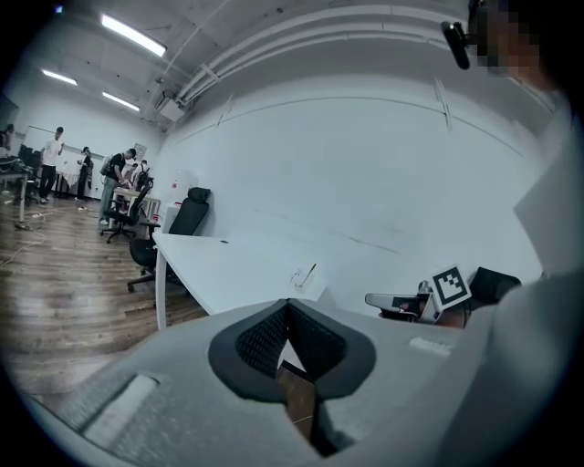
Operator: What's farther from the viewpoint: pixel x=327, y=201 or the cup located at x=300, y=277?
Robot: I'd go with pixel x=327, y=201.
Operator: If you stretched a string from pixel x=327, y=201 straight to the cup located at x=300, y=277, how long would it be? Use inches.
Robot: I'd say 19.6 inches.
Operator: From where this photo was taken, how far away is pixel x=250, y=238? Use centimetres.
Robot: Roughly 107.5 centimetres from the viewpoint.
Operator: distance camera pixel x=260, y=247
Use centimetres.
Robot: Approximately 102.4 centimetres.
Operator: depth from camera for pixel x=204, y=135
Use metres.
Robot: I'd estimate 1.728 metres.
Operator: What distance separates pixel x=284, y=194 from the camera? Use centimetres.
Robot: Looks like 97.2 centimetres.
